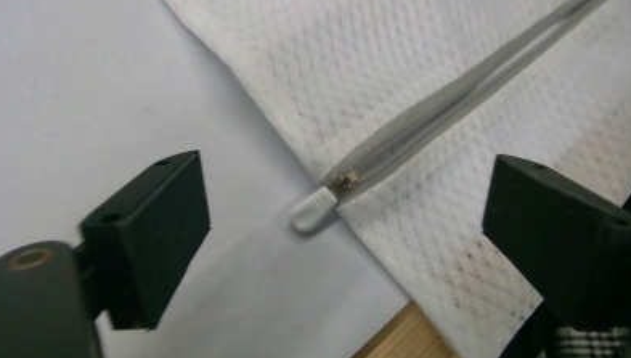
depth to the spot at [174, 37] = 16.8 cm
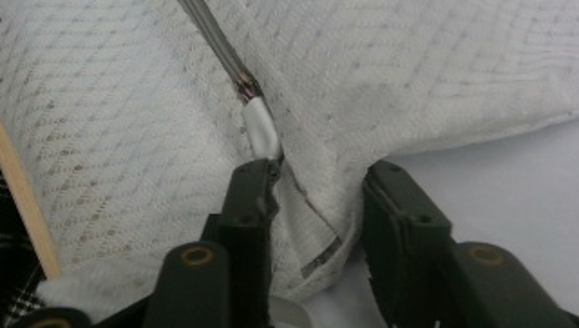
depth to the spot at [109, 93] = 14.4 cm
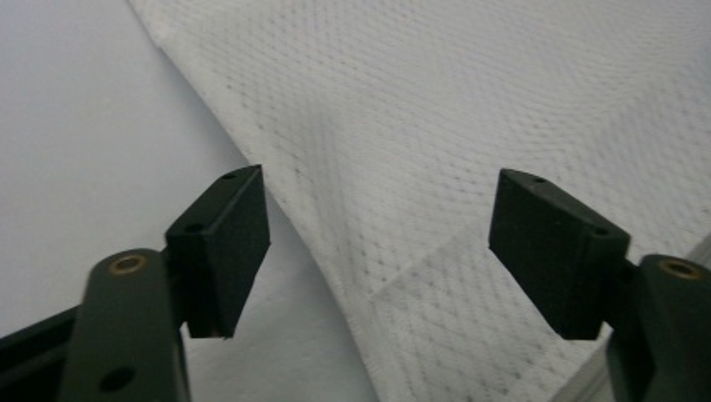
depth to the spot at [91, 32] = 19.5 cm
